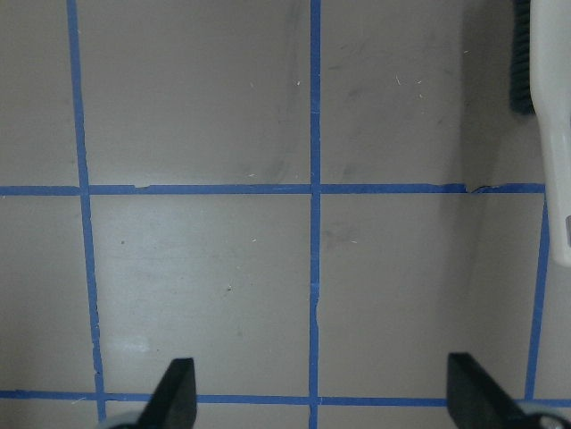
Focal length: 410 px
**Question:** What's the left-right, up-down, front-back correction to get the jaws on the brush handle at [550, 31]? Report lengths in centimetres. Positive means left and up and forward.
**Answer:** -20.7, 19.2, 20.8

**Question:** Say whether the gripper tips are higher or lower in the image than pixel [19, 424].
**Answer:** higher

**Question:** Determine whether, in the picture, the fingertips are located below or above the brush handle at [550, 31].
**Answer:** below

